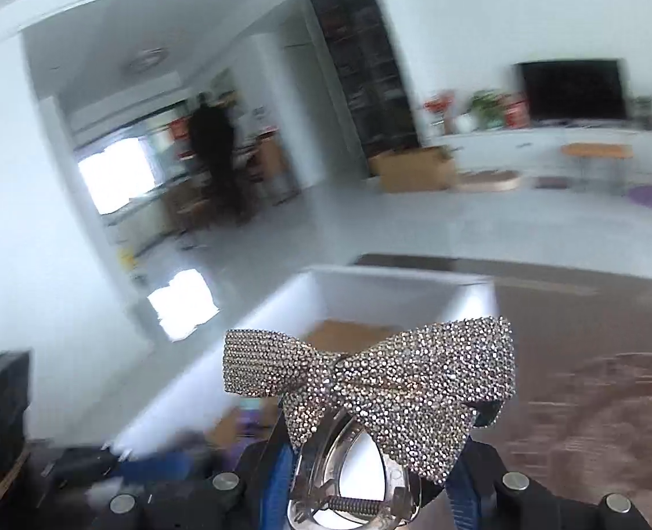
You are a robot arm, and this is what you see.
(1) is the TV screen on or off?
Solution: The TV screen looks off.
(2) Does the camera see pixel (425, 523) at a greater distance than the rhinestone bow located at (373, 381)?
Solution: yep
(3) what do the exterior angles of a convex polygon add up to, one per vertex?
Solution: They add up to 360 degrees.
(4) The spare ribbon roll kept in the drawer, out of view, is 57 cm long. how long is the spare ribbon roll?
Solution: 57 cm
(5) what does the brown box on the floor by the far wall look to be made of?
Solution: Cardboard
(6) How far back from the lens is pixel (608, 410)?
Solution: 0.3 meters
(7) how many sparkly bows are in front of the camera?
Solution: There is one sparkly bow.
